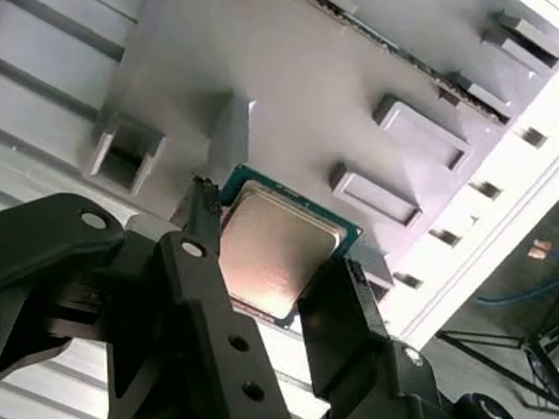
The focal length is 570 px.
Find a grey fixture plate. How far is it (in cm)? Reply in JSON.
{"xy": [222, 32], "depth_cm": 30.9}
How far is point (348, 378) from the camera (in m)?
0.13
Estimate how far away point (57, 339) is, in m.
0.11
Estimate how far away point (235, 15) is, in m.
0.30
